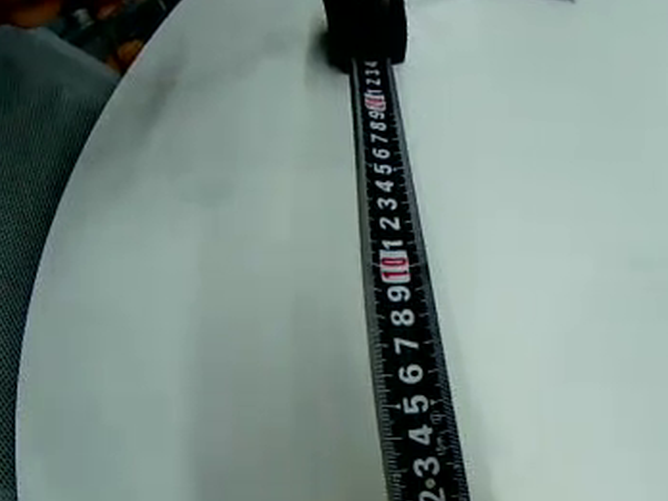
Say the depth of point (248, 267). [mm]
181 millimeters
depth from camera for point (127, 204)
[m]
0.241 meters
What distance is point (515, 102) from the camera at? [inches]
7.5 inches
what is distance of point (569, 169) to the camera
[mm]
161 millimeters
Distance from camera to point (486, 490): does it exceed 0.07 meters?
yes
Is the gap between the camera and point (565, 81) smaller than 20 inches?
yes
